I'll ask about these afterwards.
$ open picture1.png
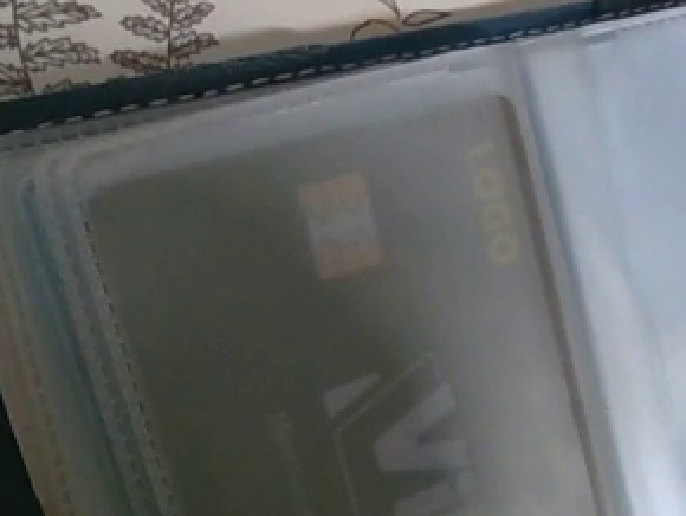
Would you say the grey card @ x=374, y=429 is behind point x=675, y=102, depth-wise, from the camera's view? no
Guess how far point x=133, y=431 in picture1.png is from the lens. 9.7 centimeters
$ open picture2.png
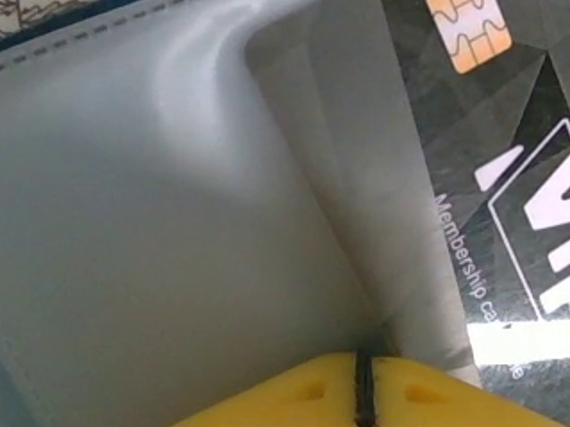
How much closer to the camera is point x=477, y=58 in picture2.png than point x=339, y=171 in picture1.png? 2.5 centimeters
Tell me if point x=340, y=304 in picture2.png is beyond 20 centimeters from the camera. no
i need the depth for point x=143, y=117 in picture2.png 7.5 centimeters
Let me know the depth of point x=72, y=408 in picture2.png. 8.1 centimeters
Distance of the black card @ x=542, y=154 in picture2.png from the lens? 8.7 centimeters
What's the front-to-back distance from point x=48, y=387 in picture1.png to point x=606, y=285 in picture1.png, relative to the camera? 2.8 centimeters
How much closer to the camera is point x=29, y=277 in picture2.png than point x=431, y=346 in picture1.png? 3.5 centimeters
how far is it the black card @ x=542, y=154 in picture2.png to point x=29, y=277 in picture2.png 6.2 centimeters
